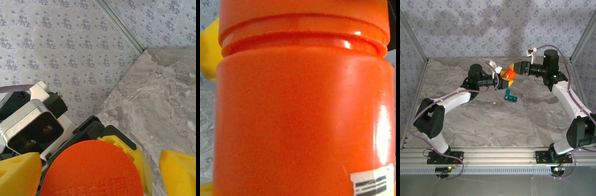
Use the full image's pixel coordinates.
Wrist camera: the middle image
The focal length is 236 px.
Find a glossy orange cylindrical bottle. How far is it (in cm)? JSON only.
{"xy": [302, 139], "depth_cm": 4.9}
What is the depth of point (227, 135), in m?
0.055
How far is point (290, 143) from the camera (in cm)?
4.9
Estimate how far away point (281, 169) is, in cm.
4.9
